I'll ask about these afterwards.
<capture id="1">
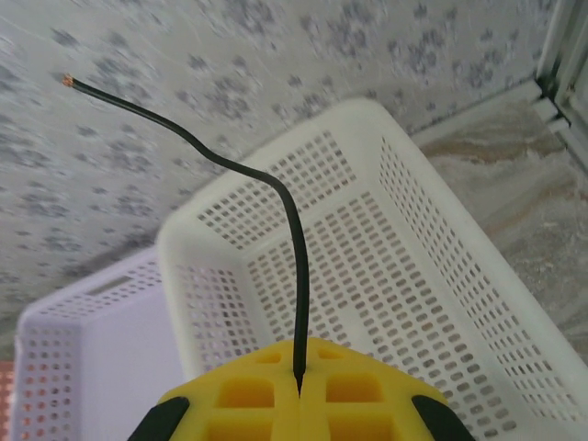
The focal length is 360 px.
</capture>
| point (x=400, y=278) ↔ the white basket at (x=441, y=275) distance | 1.6 inches |
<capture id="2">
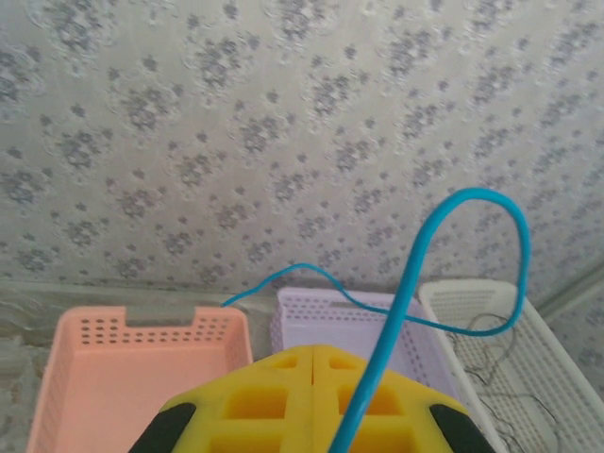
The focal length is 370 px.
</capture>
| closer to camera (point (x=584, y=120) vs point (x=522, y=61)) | point (x=522, y=61) |
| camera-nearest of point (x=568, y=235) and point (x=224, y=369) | point (x=224, y=369) |
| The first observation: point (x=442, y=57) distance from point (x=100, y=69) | 11.7 inches |
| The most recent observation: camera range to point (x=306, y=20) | 12.9 inches |
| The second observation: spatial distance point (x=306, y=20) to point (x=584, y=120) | 15.5 inches |
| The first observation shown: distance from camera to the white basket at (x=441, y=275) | 13.2 inches |
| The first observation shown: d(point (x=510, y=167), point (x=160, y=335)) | 17.7 inches |
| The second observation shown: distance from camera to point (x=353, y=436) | 2.2 inches |
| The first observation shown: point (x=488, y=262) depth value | 9.7 inches |
